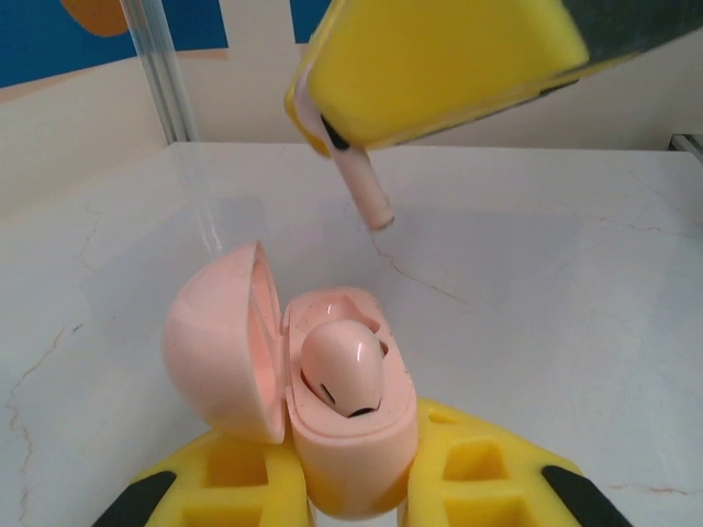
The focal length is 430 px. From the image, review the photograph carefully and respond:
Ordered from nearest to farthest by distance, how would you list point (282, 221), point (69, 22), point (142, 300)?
1. point (142, 300)
2. point (282, 221)
3. point (69, 22)

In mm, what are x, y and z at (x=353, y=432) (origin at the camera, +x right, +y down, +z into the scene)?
(0, 25, 65)

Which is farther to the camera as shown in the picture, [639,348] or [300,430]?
[639,348]

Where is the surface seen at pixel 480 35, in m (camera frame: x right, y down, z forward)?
(0.019, -0.034, 0.064)

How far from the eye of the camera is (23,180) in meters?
0.522

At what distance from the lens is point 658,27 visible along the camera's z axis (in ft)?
0.227

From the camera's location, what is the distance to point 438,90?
6.8 cm

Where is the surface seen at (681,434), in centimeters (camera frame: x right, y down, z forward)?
(15.5, 8.1, 20.1)

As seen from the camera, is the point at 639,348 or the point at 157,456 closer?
the point at 157,456

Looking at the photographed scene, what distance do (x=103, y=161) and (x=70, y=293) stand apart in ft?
1.156

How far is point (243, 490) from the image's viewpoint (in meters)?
0.062

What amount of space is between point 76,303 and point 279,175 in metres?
0.276

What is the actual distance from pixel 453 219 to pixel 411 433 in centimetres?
34.8

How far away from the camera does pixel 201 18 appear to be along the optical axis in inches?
25.40

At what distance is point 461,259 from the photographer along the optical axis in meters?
0.341

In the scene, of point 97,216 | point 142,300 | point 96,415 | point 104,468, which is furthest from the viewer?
point 97,216

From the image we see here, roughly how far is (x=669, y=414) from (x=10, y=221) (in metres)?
0.632

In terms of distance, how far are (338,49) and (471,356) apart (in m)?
0.219

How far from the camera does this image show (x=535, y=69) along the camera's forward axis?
0.064m

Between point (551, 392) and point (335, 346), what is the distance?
0.199 meters

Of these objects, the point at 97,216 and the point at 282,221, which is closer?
the point at 282,221

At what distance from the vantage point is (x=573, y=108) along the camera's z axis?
1.822ft

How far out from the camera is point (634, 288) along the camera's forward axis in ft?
0.960
